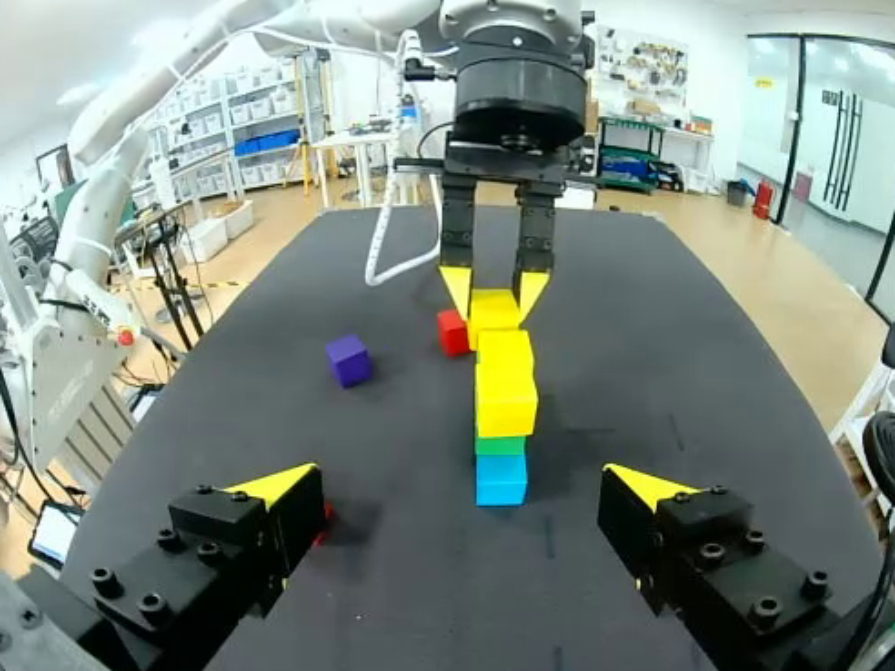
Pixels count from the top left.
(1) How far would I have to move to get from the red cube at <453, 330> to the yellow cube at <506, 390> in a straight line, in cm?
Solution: Looks like 15.6 centimetres.
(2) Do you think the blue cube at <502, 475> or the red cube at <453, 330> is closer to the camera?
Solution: Looks like the blue cube.
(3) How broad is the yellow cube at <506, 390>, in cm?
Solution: I'd estimate 3.0 centimetres.
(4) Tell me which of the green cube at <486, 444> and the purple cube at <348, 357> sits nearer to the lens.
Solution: The green cube is nearer.
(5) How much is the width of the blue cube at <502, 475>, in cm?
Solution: roughly 3.0 centimetres
